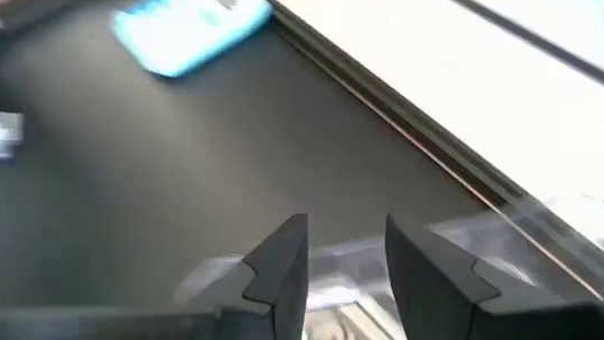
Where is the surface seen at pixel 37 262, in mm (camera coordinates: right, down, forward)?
(-236, 83, 331)

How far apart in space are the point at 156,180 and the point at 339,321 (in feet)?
0.71

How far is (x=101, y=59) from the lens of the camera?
45.2cm

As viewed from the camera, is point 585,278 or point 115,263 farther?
point 115,263

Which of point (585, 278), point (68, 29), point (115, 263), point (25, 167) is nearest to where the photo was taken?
point (585, 278)

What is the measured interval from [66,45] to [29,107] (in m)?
0.10

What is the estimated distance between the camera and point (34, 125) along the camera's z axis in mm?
412

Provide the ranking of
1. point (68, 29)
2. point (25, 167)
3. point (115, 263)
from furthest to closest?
1. point (68, 29)
2. point (25, 167)
3. point (115, 263)

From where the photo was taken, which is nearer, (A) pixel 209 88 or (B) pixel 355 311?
(B) pixel 355 311

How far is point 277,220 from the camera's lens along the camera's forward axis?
32.7cm

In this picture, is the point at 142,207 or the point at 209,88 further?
the point at 209,88

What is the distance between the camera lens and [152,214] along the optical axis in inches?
13.50

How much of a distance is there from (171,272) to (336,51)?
27.6 centimetres

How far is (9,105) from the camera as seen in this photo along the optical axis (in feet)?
1.41

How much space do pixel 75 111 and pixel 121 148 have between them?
0.282 ft

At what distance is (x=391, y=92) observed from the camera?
0.37 m

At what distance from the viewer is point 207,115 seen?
1.288 feet

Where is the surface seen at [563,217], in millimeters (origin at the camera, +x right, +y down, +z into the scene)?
(216, 39, 294)

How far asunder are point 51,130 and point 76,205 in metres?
0.11

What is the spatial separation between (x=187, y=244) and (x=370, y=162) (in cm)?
18.2

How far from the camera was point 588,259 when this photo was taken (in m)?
0.28

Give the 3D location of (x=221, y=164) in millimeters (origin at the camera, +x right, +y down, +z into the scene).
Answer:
(-78, -5, 361)

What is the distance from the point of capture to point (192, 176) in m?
0.36
